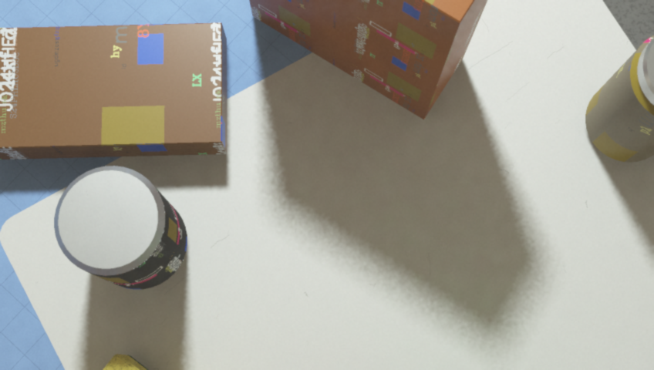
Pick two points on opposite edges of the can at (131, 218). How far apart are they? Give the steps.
Physical size ≈ 7.1 cm
Opposite edges: (82, 269), (159, 191)
Size in the image = √((159 - 82)² + (269 - 191)²) = 110 px
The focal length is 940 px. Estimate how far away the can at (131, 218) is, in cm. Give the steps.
Depth = focal length · physical size / size in the image = 940 · 7.1 / 110 = 60.7 cm
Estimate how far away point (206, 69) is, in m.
0.715
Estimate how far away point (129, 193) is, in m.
0.622
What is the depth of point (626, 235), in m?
0.727
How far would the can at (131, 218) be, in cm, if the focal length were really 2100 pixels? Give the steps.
Depth = focal length · physical size / size in the image = 2100 · 7.1 / 110 = 135.5 cm
